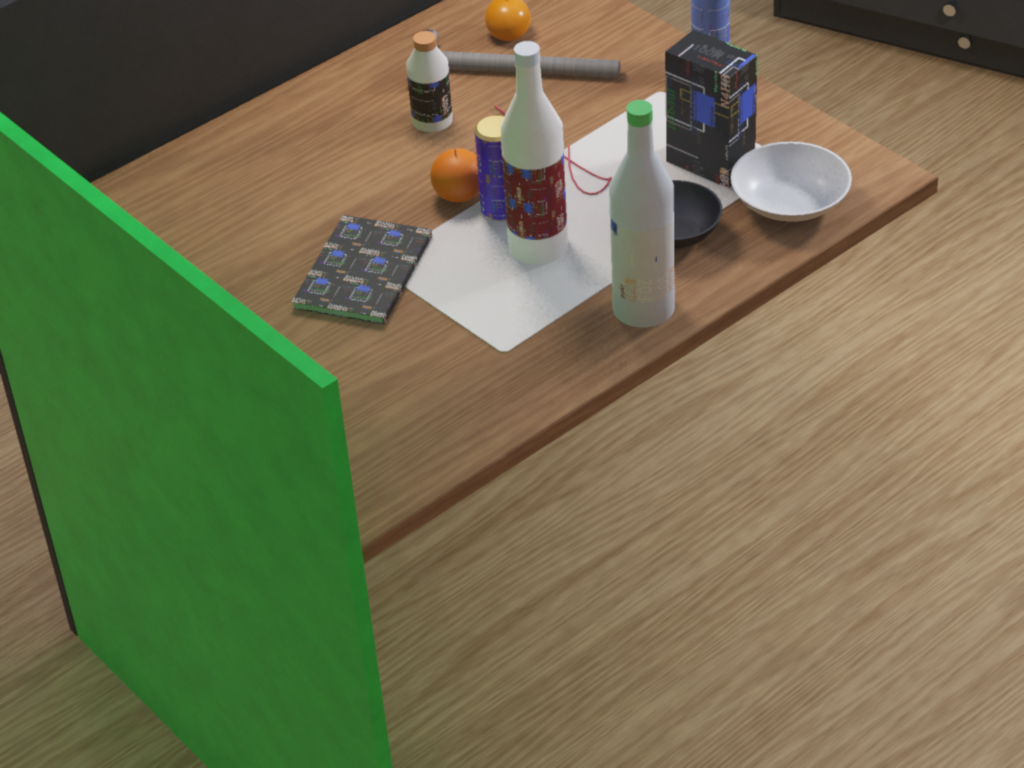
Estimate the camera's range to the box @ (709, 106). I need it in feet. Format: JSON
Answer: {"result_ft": 9.7}
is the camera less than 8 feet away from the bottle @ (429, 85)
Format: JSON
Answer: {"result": false}
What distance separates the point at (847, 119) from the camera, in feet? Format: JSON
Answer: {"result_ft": 14.6}
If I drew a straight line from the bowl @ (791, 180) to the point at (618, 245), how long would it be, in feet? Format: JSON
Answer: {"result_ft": 1.2}
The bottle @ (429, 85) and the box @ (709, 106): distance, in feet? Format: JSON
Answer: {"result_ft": 1.3}
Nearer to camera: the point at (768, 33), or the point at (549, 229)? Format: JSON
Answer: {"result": "point at (549, 229)"}
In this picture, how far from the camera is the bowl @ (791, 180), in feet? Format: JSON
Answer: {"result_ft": 9.9}
